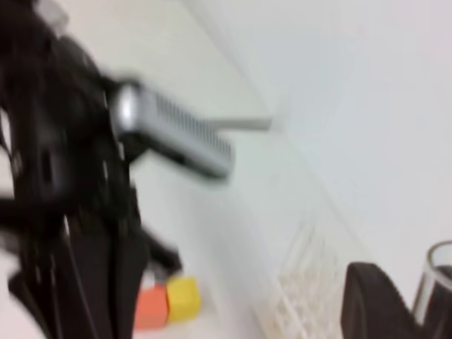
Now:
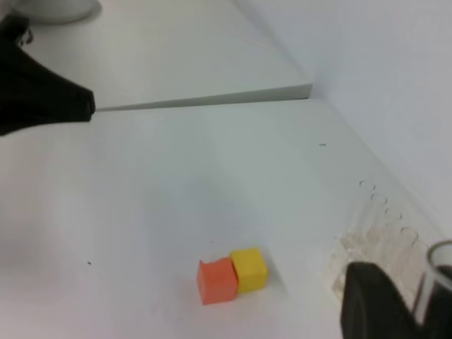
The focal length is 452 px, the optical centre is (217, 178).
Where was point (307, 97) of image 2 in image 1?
[268, 128]
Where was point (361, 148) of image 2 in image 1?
[312, 185]
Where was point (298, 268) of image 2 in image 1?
[235, 300]
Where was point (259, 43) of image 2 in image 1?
[226, 70]
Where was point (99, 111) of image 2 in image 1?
hidden
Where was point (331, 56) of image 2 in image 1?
[293, 92]
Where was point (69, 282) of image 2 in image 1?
out of view
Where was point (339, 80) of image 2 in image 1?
[298, 116]
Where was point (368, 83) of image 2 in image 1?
[324, 122]
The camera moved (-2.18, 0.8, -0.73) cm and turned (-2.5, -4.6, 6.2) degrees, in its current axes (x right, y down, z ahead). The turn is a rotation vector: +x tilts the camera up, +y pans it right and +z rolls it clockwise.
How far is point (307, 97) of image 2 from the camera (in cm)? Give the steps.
In image 1: (268, 128)
Lens distortion: small
With the camera's turn undone = (268, 128) rotated by (2.5, 4.6, -6.2) degrees = (299, 100)
Shift in x = 299 - 307 = -8 px, too small to triangulate
Depth by eye ≈ 99.1 cm
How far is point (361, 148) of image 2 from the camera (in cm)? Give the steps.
In image 1: (312, 185)
Lens distortion: small
With the camera's turn undone = (312, 185) rotated by (2.5, 4.6, -6.2) degrees = (350, 153)
Shift in x = 350 - 361 = -11 px
Pixels from centre = 350 - 217 = 133 px
Depth = (focal length * move right - pixels from centre * move ahead) / shift = (452 * (-2.18) - 133 * (-0.73)) / (-11) = (-985.36 - (-97.09)) / (-11) = -888.27 / (-11) = 80.8 cm
